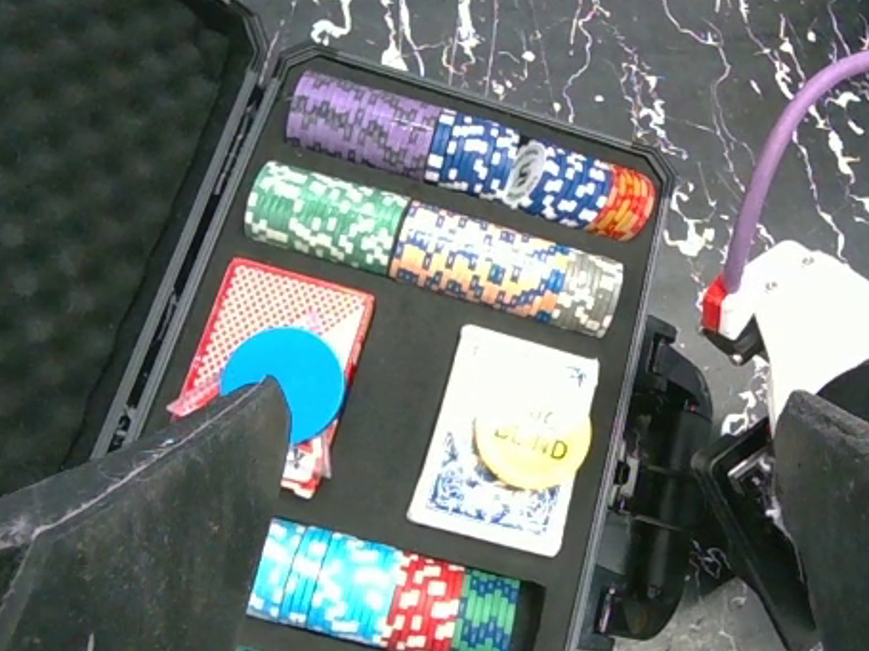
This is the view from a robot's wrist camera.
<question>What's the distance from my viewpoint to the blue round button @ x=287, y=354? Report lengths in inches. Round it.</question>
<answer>13</answer>
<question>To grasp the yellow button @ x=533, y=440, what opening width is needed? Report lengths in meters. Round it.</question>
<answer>0.03</answer>
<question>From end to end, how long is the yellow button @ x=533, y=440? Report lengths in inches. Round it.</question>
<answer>2</answer>
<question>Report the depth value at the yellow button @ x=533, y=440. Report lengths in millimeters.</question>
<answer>352</answer>
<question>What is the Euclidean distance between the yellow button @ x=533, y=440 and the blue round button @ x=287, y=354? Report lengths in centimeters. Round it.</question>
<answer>11</answer>
